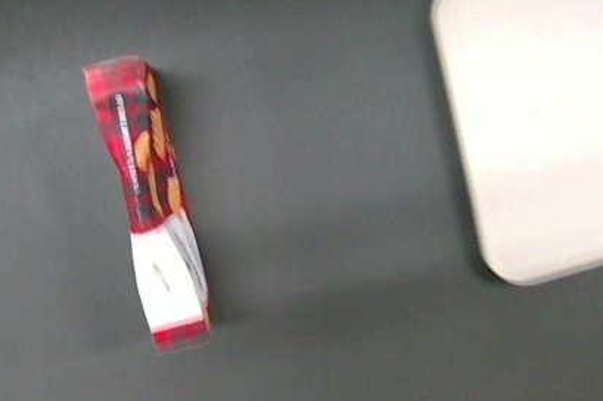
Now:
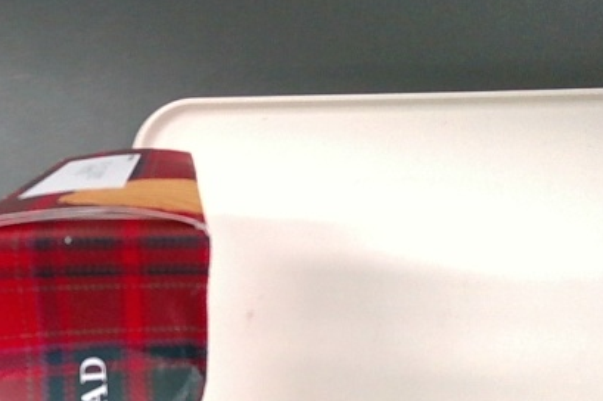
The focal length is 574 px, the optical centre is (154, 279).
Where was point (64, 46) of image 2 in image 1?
out of view
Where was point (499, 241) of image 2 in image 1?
out of view
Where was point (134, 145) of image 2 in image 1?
[432, 15]
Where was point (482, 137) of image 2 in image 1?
out of view
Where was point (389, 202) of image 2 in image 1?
out of view
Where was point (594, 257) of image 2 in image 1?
out of view
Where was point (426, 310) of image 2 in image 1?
out of view
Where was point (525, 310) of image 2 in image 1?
out of view
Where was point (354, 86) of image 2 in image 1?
out of view
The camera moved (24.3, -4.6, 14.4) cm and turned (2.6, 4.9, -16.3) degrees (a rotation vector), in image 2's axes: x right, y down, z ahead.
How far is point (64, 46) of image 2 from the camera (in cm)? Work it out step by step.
In image 1: out of view, so can't triangulate
Estimated depth ≈ 33.4 cm
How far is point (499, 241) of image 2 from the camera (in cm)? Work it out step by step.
In image 1: out of view, so can't triangulate
Estimated depth ≈ 34.3 cm
